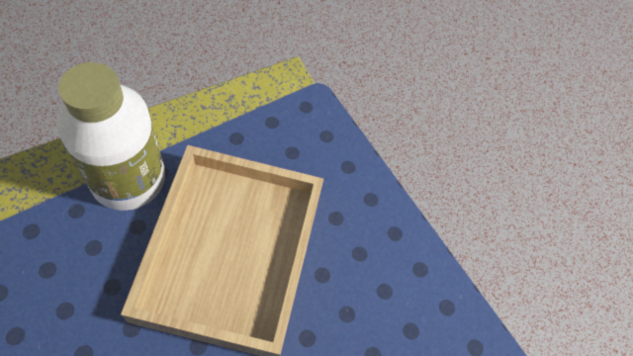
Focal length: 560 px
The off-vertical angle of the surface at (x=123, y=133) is 31 degrees.
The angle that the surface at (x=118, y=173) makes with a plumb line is 0 degrees.
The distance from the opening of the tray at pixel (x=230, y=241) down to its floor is 0.6 inches.
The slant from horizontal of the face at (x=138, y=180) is 90 degrees.
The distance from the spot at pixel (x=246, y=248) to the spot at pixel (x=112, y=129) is 4.5 inches.
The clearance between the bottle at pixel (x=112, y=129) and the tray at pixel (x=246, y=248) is 0.4 inches.
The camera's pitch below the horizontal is 62 degrees.
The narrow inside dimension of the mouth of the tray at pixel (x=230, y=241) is 3.3 inches.
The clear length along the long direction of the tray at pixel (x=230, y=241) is 4.2 inches.
